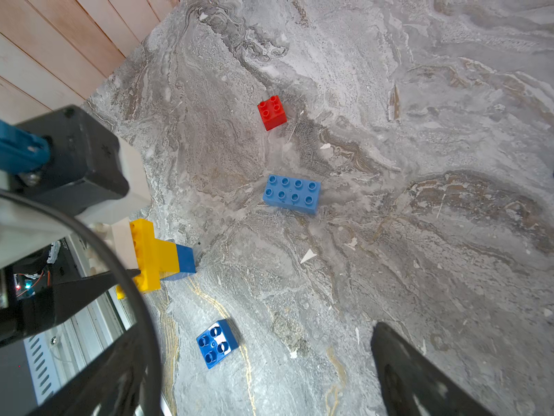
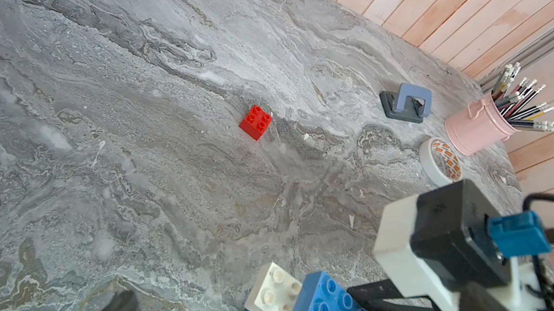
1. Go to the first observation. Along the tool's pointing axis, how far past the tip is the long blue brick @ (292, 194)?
Approximately 18.9 centimeters.
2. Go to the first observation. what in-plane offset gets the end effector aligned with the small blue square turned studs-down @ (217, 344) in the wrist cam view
Left 4.9 centimeters, then down 14.9 centimeters.
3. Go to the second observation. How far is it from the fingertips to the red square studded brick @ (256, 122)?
Approximately 34.2 centimeters.
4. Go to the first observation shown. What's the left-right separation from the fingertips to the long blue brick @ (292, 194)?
Right 3.4 centimeters.
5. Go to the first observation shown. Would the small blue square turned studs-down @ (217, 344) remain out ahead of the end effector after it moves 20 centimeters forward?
No.
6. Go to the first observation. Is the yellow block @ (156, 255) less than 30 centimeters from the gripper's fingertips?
Yes.
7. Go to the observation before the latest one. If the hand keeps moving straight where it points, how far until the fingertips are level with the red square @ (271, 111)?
Approximately 28.2 centimeters.
